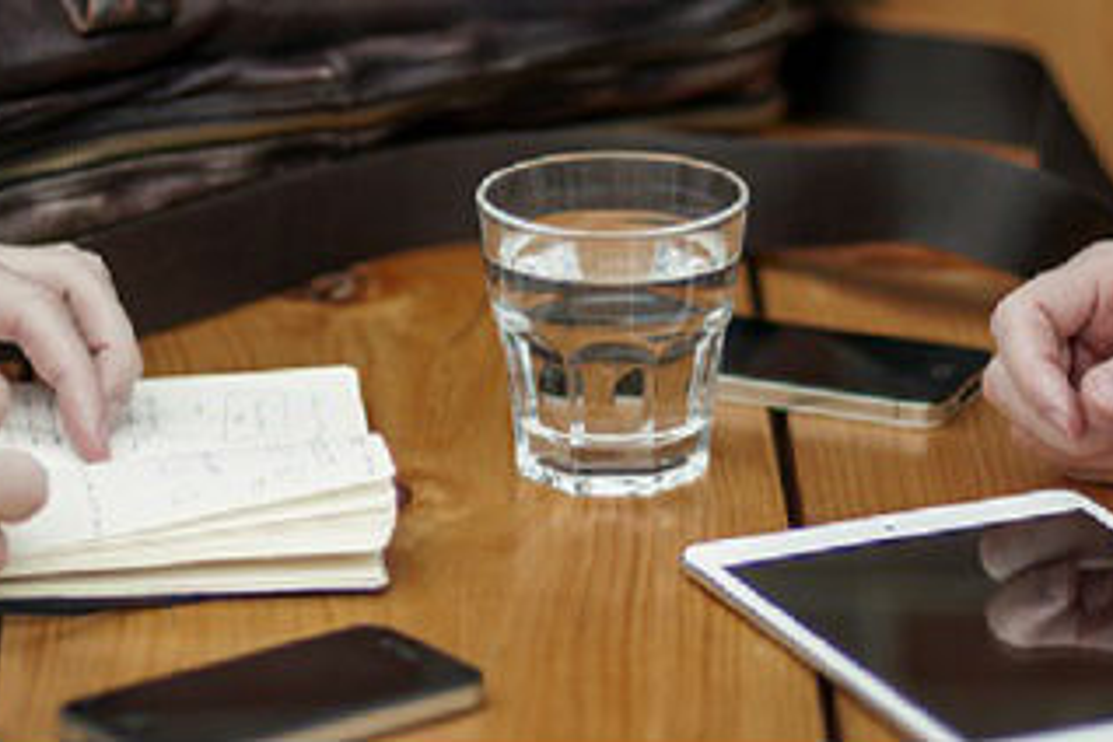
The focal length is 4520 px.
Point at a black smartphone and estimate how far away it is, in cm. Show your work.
Location: (848, 372)
Edge pixels: (722, 362), (978, 386)
Apparent size = sqrt((978 - 722)^2 + (386 - 362)^2) = 257 px
Actual size ≈ 8.4 cm
Distance = focal length * actual size / apparent size = 4520 * 8.4 / 257 = 147.7 cm
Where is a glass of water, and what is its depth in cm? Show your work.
Location: (610, 313)
Edge pixels: (610, 495), (614, 152)
Apparent size = sqrt((614 - 610)^2 + (495 - 152)^2) = 343 px
Actual size ≈ 10.5 cm
Distance = focal length * actual size / apparent size = 4520 * 10.5 / 343 = 138.4 cm
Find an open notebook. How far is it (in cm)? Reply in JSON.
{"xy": [204, 495], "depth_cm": 131.3}
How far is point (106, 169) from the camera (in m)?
1.544
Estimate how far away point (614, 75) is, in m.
1.667
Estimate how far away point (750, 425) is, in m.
1.452
